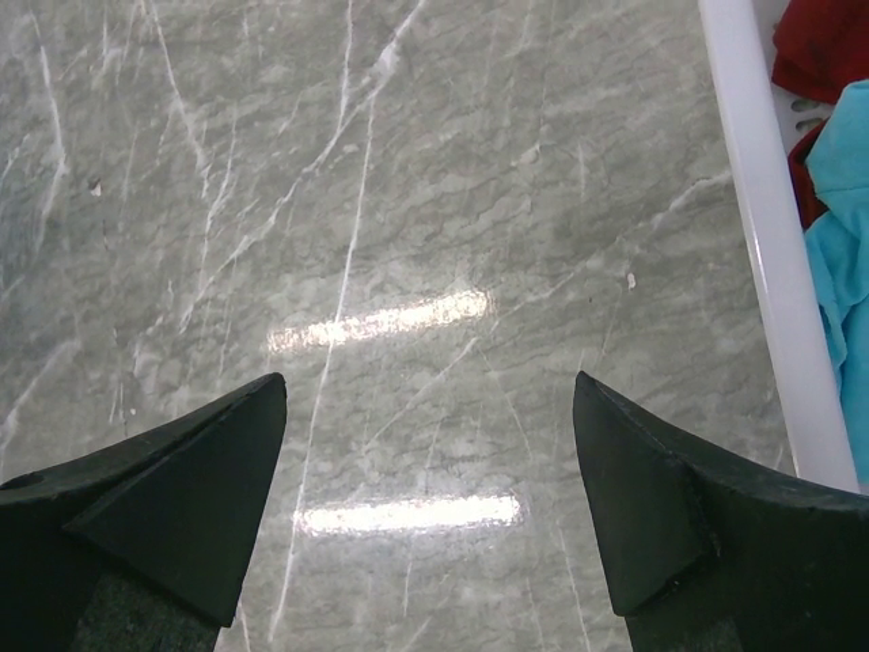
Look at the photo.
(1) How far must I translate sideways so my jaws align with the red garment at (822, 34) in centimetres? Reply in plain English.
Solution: The left/right gap between the gripper fingers and the red garment at (822, 34) measures 16.0 cm to the right.
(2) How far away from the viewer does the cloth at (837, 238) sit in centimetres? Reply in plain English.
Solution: The estimated depth of the cloth at (837, 238) from the camera is 20.2 cm.
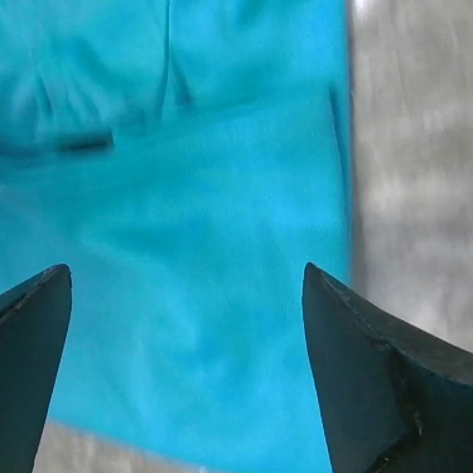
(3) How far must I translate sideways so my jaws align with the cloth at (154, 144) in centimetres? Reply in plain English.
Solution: The left/right gap between the gripper fingers and the cloth at (154, 144) measures 1.7 cm to the left.
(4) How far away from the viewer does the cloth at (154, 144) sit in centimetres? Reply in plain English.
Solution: The estimated depth of the cloth at (154, 144) from the camera is 22.8 cm.
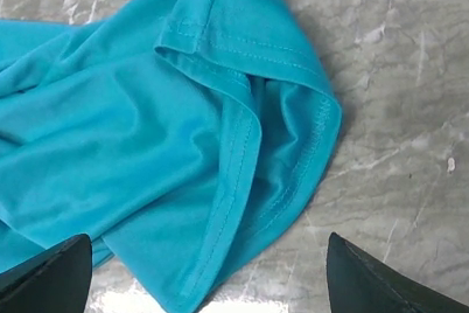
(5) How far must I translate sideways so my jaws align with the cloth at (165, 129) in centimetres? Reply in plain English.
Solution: The left/right gap between the gripper fingers and the cloth at (165, 129) measures 3.2 cm to the left.
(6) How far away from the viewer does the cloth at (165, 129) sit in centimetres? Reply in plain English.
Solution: The estimated depth of the cloth at (165, 129) from the camera is 29.0 cm.
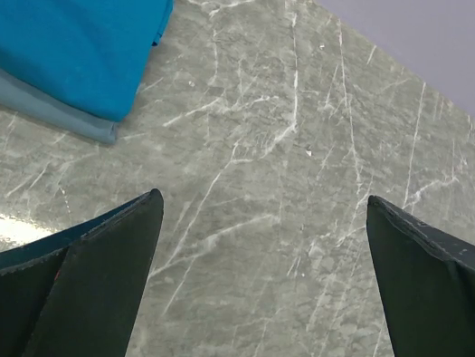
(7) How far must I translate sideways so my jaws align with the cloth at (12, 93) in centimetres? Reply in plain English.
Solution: The left/right gap between the gripper fingers and the cloth at (12, 93) measures 21.1 cm to the left.
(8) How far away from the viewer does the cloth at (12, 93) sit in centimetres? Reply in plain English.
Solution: The estimated depth of the cloth at (12, 93) from the camera is 28.4 cm.
